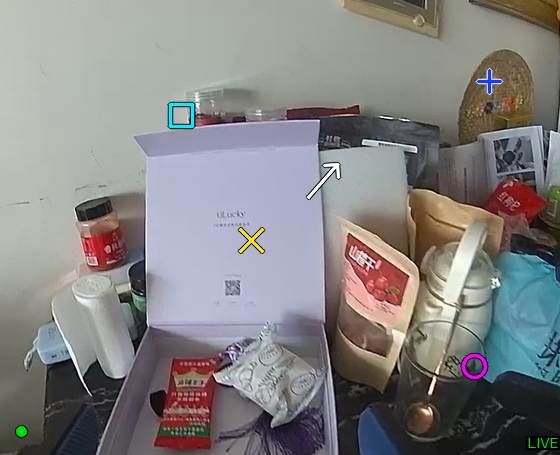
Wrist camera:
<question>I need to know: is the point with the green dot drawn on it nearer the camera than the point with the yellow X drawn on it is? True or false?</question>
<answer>False</answer>
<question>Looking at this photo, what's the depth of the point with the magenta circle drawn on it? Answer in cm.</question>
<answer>37.6</answer>
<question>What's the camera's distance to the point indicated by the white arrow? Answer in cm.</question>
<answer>51.3</answer>
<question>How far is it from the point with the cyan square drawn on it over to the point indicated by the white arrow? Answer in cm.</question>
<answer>27.8</answer>
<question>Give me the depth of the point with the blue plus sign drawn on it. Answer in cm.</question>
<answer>66.9</answer>
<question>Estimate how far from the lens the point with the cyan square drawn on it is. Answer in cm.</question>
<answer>62.6</answer>
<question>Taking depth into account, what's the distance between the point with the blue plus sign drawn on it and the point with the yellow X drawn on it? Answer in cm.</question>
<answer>57.4</answer>
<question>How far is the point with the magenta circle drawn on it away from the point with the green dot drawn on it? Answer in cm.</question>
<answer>91.9</answer>
